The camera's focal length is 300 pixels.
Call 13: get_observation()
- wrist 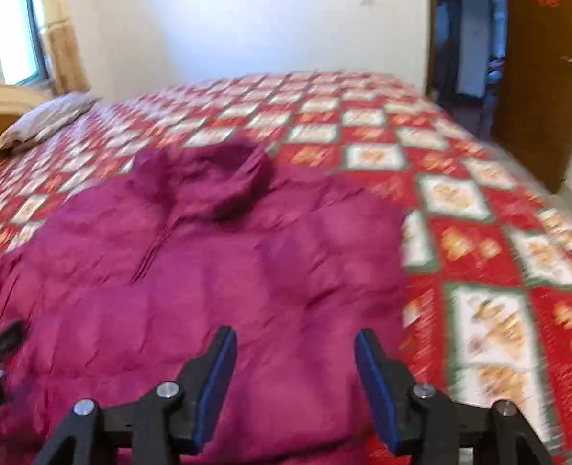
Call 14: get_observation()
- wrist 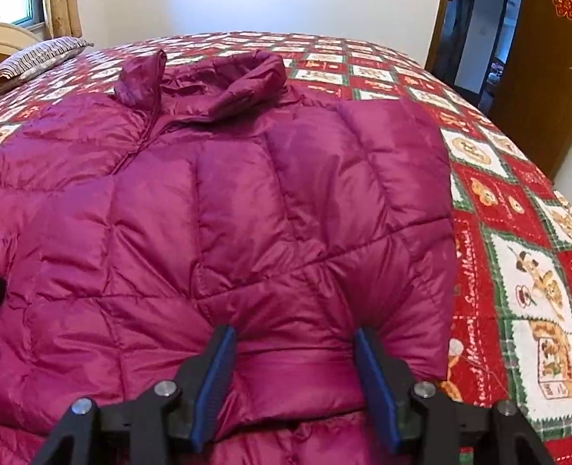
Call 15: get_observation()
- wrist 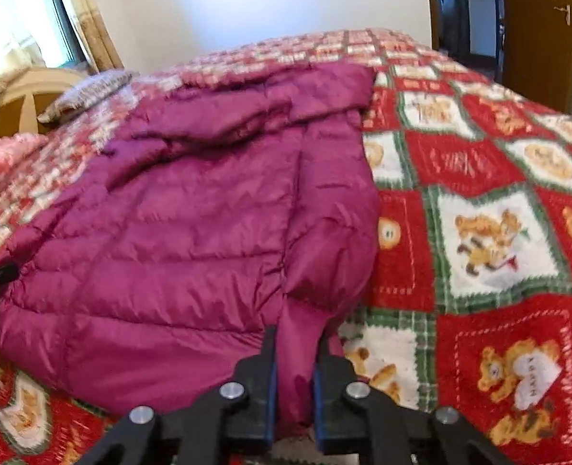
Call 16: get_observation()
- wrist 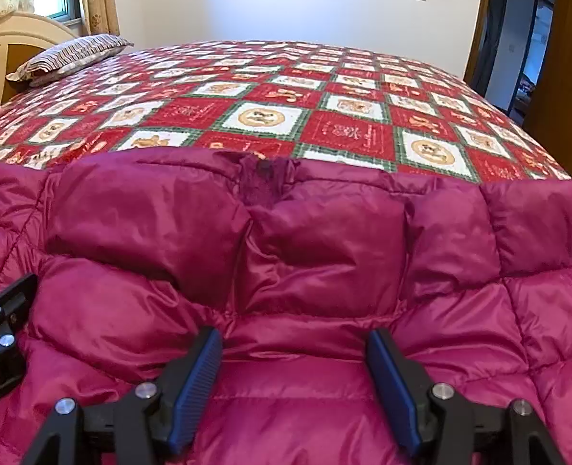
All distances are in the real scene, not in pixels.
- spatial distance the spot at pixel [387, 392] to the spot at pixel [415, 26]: 207 centimetres.
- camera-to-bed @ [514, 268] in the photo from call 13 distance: 22 centimetres.
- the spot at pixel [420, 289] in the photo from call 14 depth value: 11 centimetres.
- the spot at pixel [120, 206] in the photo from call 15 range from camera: 24 centimetres.
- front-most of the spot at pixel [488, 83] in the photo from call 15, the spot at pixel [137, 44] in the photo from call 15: The spot at pixel [488, 83] in the photo from call 15.
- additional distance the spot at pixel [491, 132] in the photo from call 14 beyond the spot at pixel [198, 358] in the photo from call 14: 28 centimetres.
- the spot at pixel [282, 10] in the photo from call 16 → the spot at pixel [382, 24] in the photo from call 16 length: 64 centimetres.
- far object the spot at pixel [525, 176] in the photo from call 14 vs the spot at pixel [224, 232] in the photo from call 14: The spot at pixel [525, 176] in the photo from call 14.
